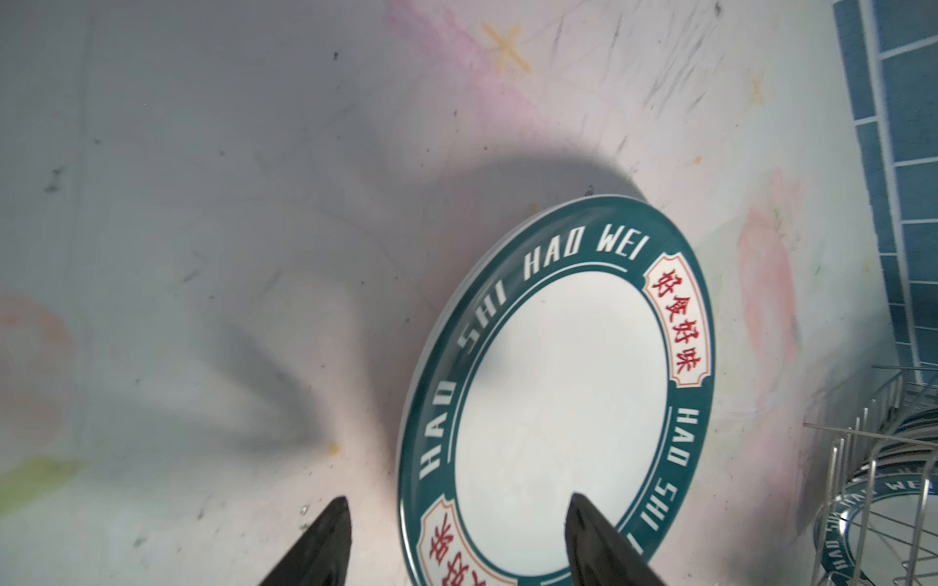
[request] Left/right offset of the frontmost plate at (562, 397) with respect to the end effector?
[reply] Looks like 51 millimeters right.
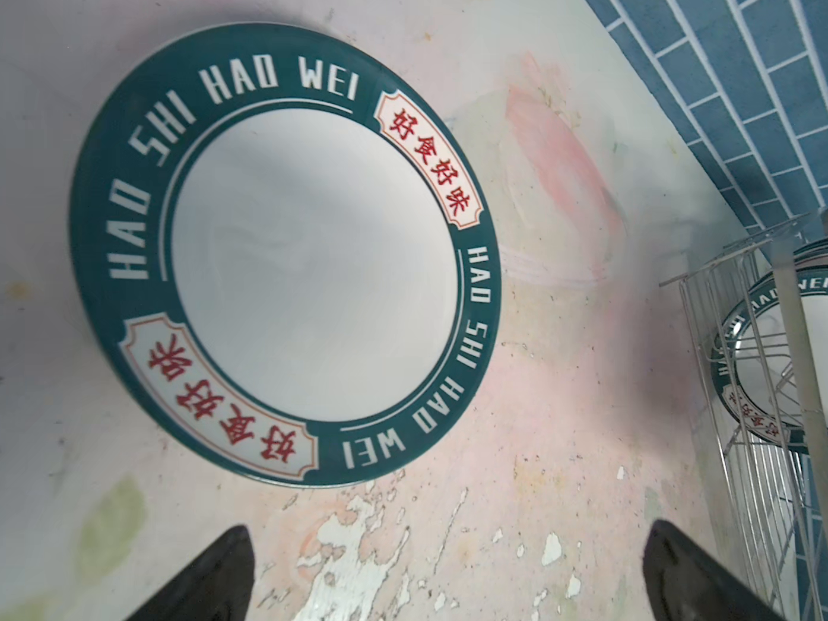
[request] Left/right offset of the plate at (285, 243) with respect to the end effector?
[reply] Looks like 70 millimeters left.
